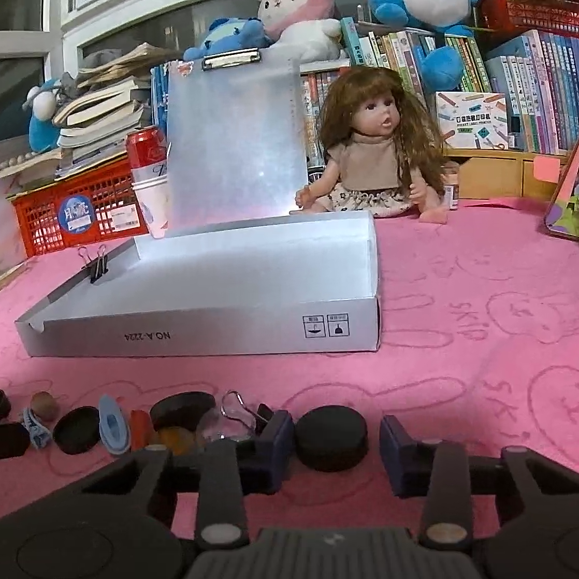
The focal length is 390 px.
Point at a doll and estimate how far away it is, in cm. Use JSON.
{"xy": [384, 155], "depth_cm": 49.6}
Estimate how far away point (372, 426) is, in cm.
18.2
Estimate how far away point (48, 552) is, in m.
0.041
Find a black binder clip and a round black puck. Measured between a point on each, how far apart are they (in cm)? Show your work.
Black binder clip: pixel (96, 265), depth ≈ 36.1 cm
Round black puck: pixel (332, 438), depth ≈ 15.0 cm
Gap across the image ≈ 28.3 cm
Depth gap = 36.1 - 15.0 = 21.1 cm
Distance = √(gap across the image² + depth gap²) = √(28.3² + 21.1²) = 35.3 cm
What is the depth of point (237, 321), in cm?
22.8
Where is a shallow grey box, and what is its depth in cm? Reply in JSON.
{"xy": [294, 284], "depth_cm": 32.9}
